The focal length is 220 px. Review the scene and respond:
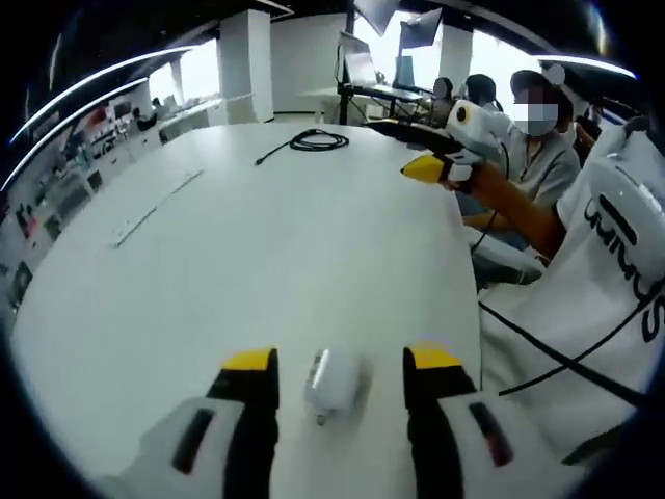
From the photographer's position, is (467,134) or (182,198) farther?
(182,198)

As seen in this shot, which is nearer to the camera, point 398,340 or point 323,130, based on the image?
point 398,340

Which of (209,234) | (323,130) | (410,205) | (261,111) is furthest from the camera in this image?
(261,111)

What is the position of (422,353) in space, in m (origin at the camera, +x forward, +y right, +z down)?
(0.098, 0.044, 0.054)

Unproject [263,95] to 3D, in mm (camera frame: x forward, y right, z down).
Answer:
(3396, -1467, -3060)

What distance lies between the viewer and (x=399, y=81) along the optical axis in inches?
46.90

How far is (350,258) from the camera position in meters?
0.258

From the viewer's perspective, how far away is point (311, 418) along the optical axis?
134 mm

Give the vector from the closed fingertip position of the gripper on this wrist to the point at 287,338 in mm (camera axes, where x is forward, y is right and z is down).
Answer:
(61, -43, 31)

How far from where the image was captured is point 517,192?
0.815ft

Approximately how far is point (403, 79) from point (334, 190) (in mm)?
1450

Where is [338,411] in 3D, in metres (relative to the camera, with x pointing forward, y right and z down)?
(0.140, 0.001, 0.129)

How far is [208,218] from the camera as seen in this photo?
306 millimetres

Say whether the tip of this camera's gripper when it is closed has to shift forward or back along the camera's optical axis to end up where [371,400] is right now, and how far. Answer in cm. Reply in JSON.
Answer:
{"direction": "forward", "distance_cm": 2.2}

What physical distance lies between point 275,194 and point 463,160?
0.292 metres

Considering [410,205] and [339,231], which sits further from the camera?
[410,205]

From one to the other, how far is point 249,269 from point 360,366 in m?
0.160

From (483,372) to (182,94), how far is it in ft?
21.395

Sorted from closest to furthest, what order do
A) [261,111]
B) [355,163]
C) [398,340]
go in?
1. [398,340]
2. [355,163]
3. [261,111]

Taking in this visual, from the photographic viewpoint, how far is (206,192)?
365 mm

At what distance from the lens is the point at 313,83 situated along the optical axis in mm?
3914

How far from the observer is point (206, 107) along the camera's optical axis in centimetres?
208.2

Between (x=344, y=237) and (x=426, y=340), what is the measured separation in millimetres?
162

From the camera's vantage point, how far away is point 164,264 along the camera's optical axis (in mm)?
237

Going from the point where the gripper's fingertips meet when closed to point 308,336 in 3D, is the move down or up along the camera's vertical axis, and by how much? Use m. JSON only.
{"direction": "down", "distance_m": 0.029}

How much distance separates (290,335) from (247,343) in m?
0.042

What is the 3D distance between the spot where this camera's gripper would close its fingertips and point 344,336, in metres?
0.073
